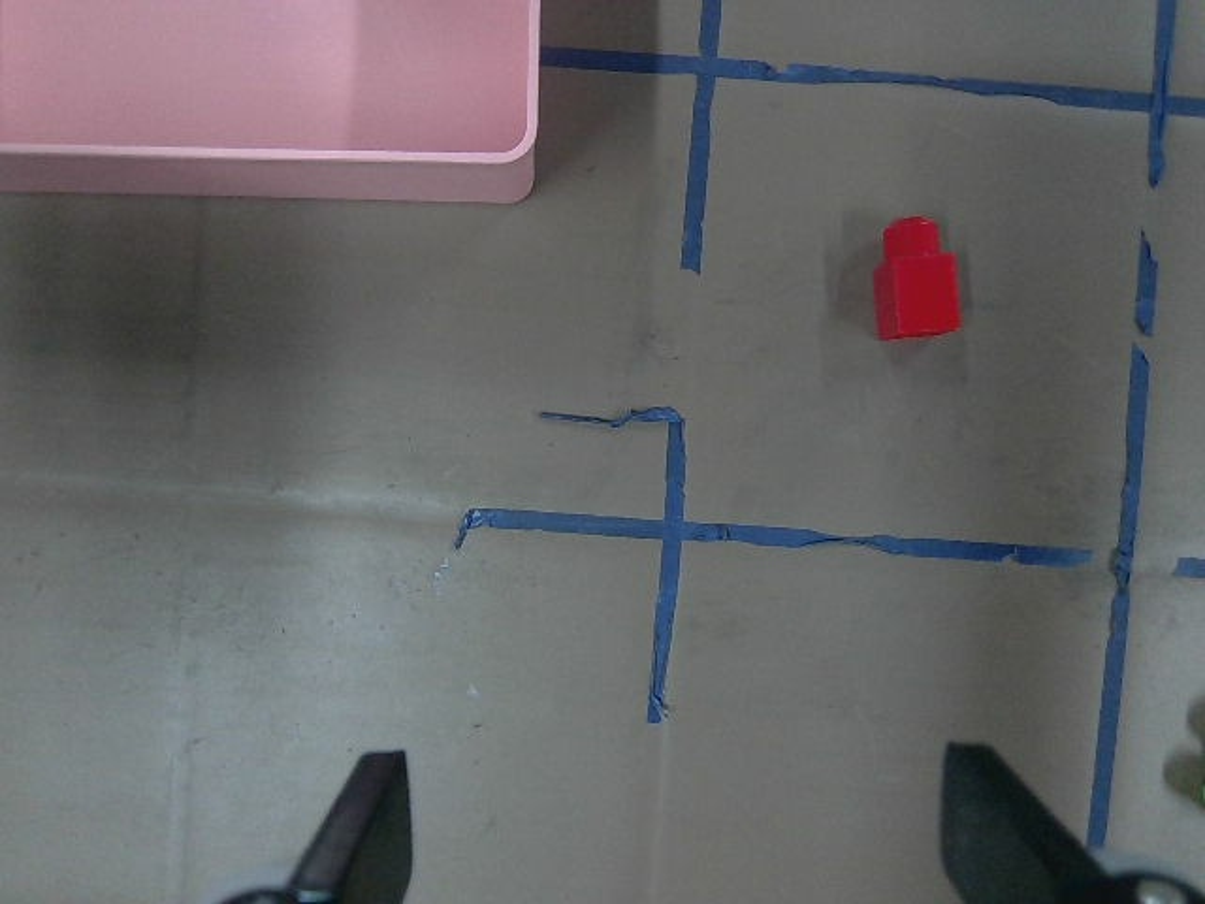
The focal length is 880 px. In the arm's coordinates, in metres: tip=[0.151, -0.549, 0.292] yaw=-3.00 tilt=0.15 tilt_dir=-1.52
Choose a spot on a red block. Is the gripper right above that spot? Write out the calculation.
Red block: pixel (917, 274)
Where the gripper would land: (625, 582)
Gap right in the picture ≈ 0.143 m
Gap up in the picture ≈ 0.149 m
Picture right, in the arm's axes = (cos(yaw), sin(yaw)) = (cos(-3.00), sin(-3.00)) = (-0.990, -0.141)
Picture up, in the arm's axes = (-sin(yaw), cos(yaw)) = (0.141, -0.990)
Move = gap right × picture right + gap up × picture up = 0.143 × (-0.990, -0.141) + 0.149 × (0.141, -0.990) = (-0.121, -0.168) m
New position = tip + move = (0.151, -0.549) + (-0.121, -0.168) = (0.030, -0.717) m
Length of the move = √((-0.121)² + (-0.168)²) = 0.207 m
Lined up (within 0.02 m)? 0.207 ≥ 0.02, so no
